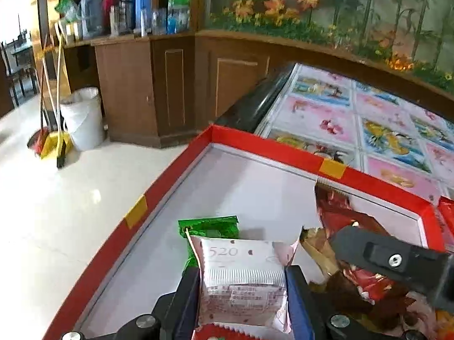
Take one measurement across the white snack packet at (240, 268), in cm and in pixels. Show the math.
Real span ≈ 3.9 cm
Opposite edges: (237, 323), (243, 239)
Span in pixels = √((243 − 237)² + (323 − 239)²) = 84 px
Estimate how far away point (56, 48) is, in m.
1.15
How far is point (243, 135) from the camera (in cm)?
25.9
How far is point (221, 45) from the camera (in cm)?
117.3
